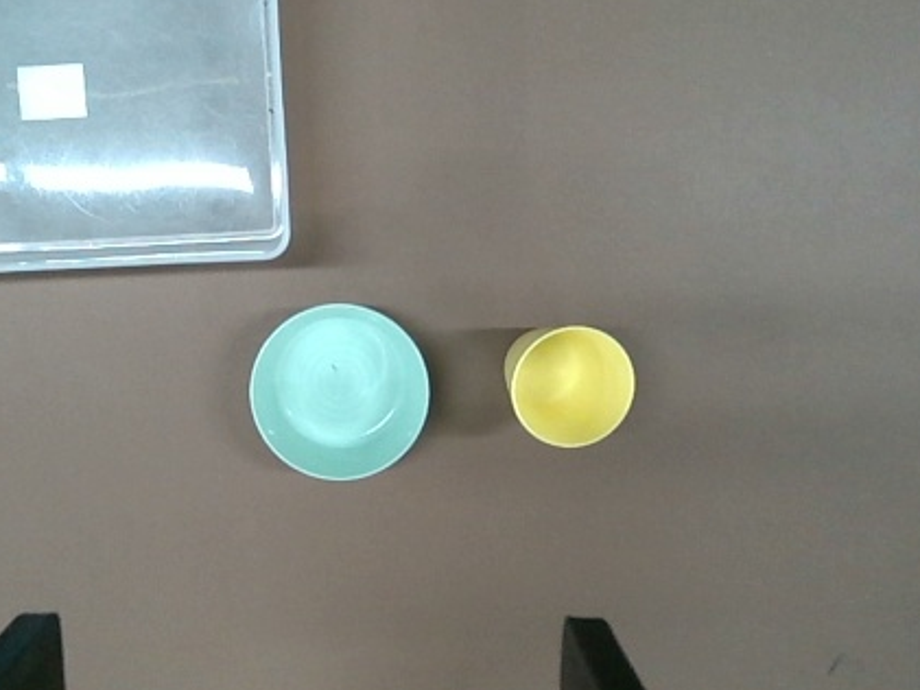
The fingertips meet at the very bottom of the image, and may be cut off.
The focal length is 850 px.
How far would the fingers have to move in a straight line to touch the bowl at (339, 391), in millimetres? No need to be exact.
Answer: From the end effector fingertips to the bowl at (339, 391) it is 446 mm.
